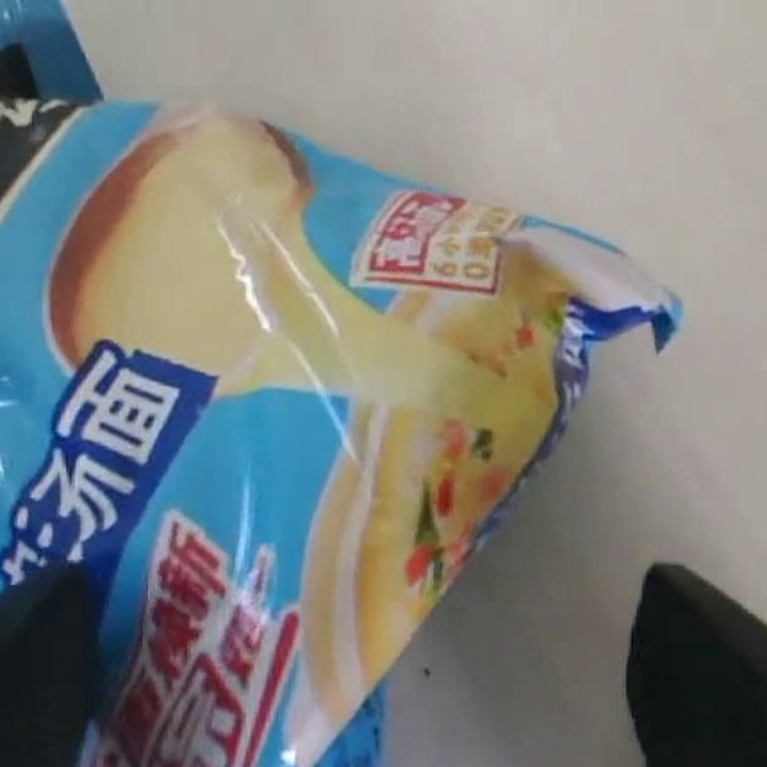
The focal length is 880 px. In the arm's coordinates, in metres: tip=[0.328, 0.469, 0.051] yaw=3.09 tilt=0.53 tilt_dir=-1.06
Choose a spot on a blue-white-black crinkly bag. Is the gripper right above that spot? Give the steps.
Blue-white-black crinkly bag: at (248, 448)
Where the gripper would land: (364, 623)
Error right in the image ≈ -0.011 m
Error up in the image ≈ 0.023 m
Image right, in the arm's axes = (cos(yaw), sin(yaw)) = (cos(3.09), sin(3.09)) = (-0.999, 0.052)
Image up, in the arm's axes = (-sin(yaw), cos(yaw)) = (-0.052, -0.999)
Move = error right · image right + error up · image up = -0.011 · (-0.999, 0.052) + 0.023 · (-0.052, -0.999) = (0.010, -0.024) m
Target = tip + move = (0.328, 0.469) + (0.010, -0.024) = (0.338, 0.445) m
Distance to move = √(0.010² + (-0.024)²) = 0.026 m
Lined up (within 0.02 m)? 0.026 ≥ 0.02, so no
